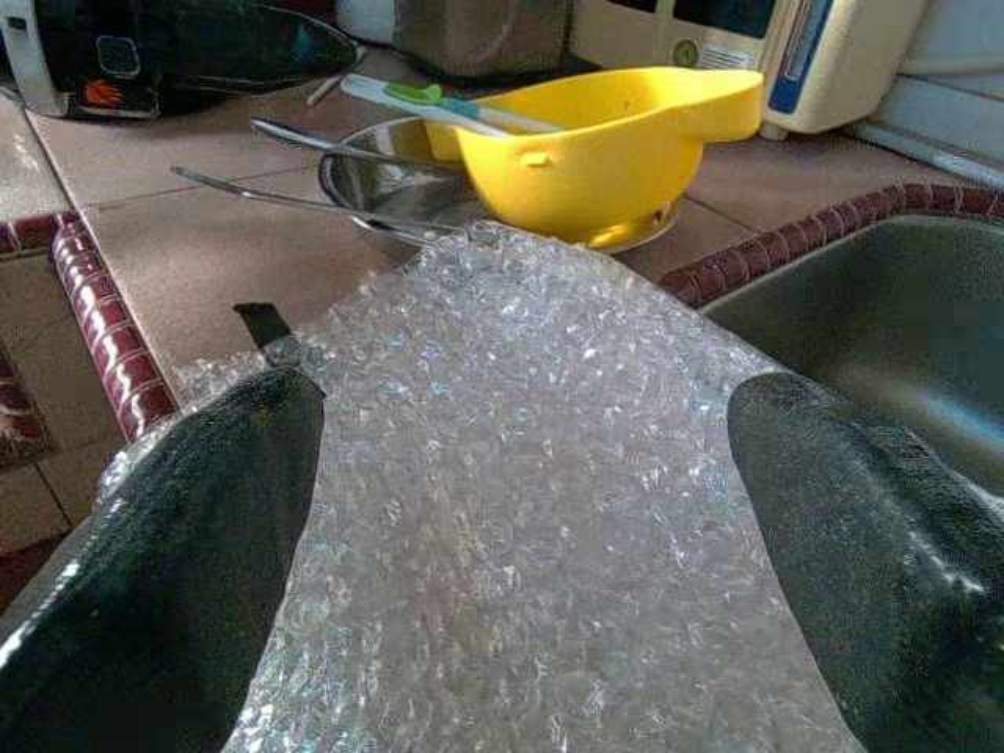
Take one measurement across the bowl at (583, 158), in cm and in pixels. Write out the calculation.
Real size ≈ 11.6 cm
Opposite edges: (474, 184), (759, 117)
Size in pixels = √((759 - 474)² + (184 - 117)²) = 293 px
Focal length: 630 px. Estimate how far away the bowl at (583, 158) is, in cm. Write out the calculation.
Distance = focal length × real size / size in pixels = 630 × 11.6 / 293 = 24.9 cm
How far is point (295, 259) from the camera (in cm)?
27.9
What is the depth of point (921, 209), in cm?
39.2
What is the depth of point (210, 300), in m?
0.25
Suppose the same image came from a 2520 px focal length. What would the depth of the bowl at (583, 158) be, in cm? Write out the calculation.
Distance = focal length × real size / size in pixels = 2520 × 11.6 / 293 = 99.8 cm
